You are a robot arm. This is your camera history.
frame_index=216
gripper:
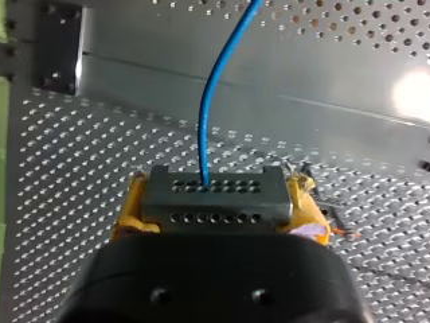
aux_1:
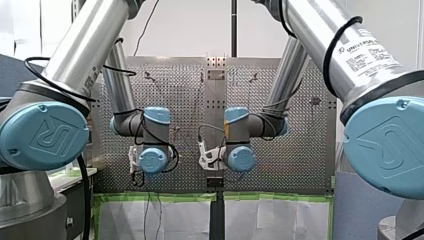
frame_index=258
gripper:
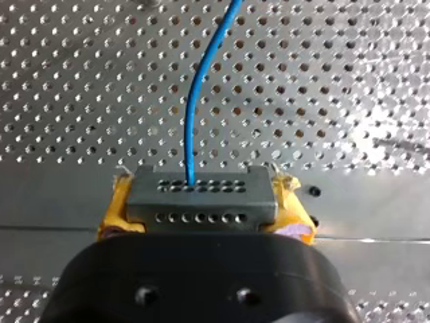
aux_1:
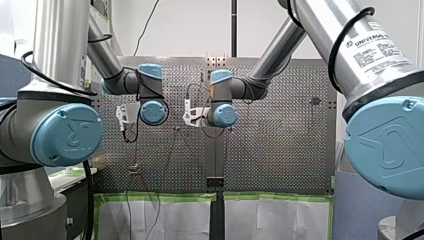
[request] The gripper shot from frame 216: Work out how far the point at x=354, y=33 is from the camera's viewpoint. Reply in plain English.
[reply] Estimated at 16.9 inches.
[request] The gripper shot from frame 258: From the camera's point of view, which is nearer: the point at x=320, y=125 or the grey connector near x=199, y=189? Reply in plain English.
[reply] The nearer one is the grey connector near x=199, y=189.
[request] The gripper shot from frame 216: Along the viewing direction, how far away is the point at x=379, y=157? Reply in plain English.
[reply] It's roughly 18.3 inches from the lens.
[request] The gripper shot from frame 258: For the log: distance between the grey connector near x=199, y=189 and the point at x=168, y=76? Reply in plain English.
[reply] That's roughly 10.8 inches.
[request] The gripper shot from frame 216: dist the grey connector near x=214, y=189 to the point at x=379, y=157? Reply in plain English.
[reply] Best guess: 15.4 inches.
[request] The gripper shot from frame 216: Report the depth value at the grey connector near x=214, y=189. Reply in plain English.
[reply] I'd estimate 4.9 inches.
